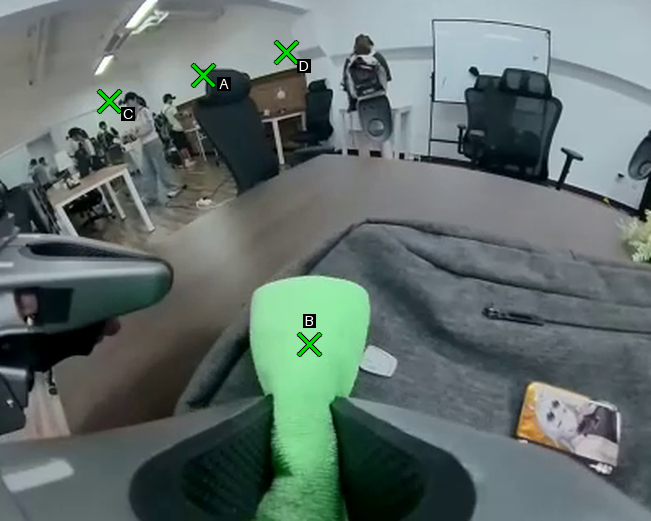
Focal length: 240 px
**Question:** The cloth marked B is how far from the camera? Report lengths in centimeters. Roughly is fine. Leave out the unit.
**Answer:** 10

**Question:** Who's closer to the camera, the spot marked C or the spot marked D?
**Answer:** spot marked D

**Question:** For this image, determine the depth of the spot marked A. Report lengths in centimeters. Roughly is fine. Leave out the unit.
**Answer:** 86

